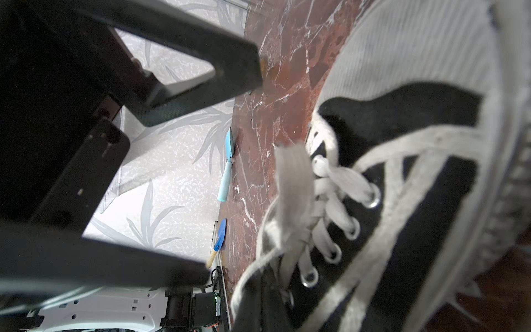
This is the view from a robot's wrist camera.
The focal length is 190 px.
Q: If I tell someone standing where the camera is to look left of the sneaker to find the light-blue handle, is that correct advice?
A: yes
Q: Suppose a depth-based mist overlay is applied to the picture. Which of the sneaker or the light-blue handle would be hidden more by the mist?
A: the light-blue handle
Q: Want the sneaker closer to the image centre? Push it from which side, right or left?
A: right
